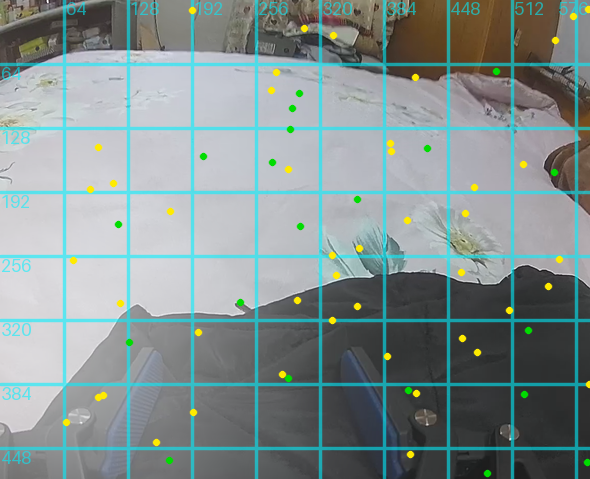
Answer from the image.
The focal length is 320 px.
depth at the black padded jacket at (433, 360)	0.138 m
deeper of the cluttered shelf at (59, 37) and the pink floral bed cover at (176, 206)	the cluttered shelf
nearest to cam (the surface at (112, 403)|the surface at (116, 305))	the surface at (112, 403)
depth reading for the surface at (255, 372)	0.121 m
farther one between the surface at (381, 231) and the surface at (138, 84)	the surface at (138, 84)
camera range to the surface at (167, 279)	0.160 m
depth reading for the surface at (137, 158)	0.235 m
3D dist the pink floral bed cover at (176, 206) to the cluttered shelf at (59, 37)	1.559 m
